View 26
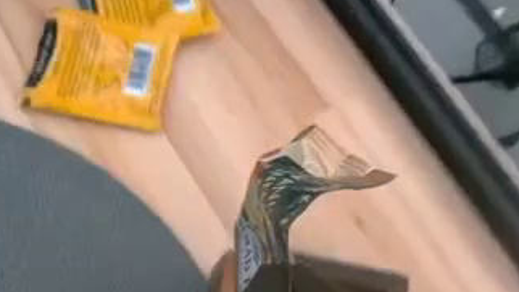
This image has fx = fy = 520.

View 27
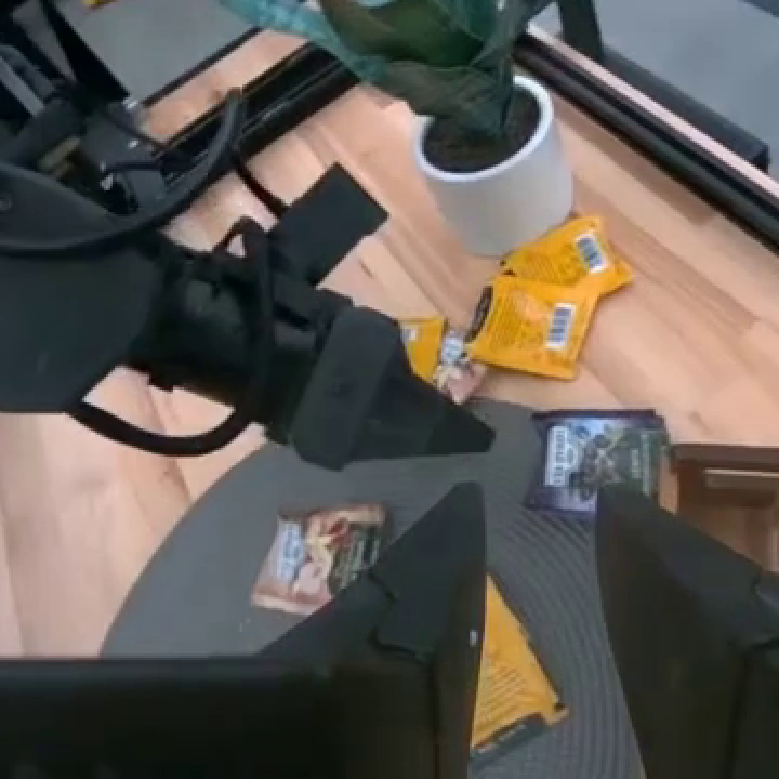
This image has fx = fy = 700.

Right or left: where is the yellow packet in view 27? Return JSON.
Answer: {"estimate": "right"}
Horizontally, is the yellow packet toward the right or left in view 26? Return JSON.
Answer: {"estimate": "left"}
